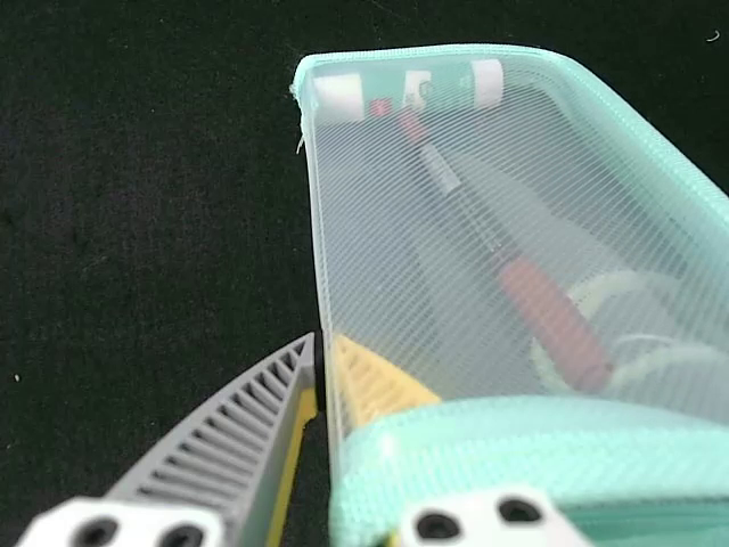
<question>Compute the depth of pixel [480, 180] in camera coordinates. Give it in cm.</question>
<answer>About 19.6 centimeters</answer>
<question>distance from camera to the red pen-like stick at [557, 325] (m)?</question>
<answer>About 0.170 meters</answer>
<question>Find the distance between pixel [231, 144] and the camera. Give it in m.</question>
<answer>About 0.223 meters</answer>
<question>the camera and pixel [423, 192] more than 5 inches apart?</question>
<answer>Yes</answer>
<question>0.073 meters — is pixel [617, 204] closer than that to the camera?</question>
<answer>No</answer>
